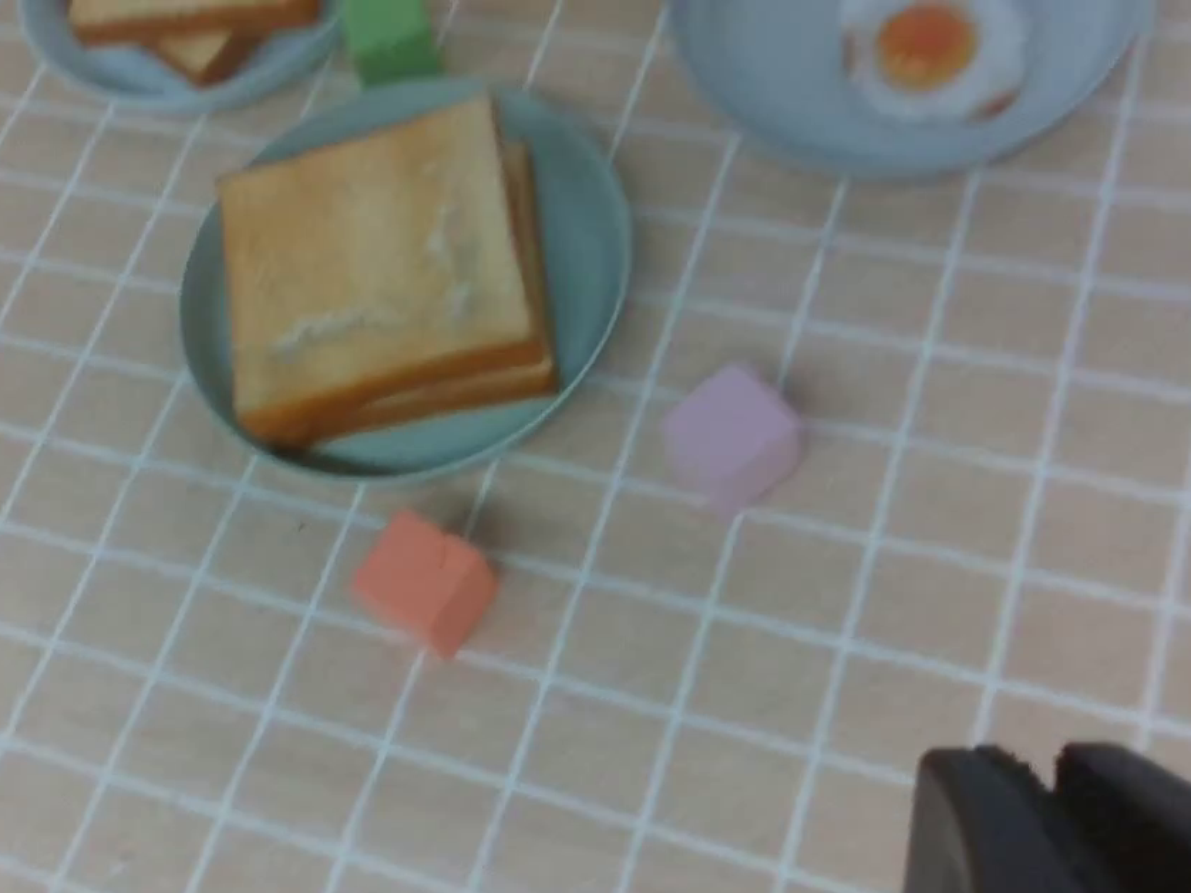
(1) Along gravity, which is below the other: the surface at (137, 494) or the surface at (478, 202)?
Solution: the surface at (137, 494)
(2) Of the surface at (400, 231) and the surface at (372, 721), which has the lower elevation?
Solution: the surface at (372, 721)
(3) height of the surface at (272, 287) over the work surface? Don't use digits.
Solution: forty-three millimetres
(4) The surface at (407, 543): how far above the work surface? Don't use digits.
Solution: thirty-four millimetres
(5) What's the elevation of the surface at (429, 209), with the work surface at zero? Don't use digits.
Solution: forty-seven millimetres
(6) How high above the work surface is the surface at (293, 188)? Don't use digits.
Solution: forty-four millimetres
